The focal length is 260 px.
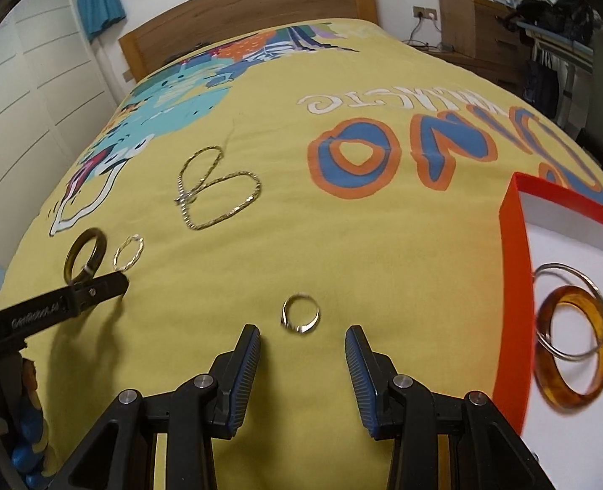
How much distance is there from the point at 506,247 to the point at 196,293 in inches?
7.69

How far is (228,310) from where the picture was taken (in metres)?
0.137

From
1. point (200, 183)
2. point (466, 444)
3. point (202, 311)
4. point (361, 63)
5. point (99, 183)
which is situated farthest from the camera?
point (361, 63)

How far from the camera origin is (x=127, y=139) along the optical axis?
455 millimetres

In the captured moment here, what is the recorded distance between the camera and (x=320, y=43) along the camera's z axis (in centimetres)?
78.4

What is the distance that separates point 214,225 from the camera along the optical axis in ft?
0.601

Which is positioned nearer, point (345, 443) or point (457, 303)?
point (345, 443)

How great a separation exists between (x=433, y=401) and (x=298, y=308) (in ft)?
0.272

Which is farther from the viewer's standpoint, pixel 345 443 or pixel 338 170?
pixel 338 170

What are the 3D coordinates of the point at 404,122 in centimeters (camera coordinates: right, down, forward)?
(10.3, -12.6, 22.8)

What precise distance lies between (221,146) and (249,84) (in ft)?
1.019

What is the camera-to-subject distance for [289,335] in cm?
12.3

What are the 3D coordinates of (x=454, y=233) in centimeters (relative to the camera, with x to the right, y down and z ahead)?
(9.6, -0.9, 14.4)

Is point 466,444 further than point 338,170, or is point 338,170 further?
point 338,170

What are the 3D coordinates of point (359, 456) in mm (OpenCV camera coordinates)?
(25, 89, 81)

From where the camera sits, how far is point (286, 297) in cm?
13.6

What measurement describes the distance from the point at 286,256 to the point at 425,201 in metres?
0.102

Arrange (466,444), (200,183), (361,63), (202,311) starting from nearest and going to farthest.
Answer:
(466,444) < (202,311) < (200,183) < (361,63)

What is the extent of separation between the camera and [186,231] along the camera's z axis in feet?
0.613

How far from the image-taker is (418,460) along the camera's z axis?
40 millimetres

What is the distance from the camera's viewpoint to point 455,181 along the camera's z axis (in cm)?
17.0

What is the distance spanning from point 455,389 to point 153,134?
1.745 ft

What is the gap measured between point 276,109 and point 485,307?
0.321m
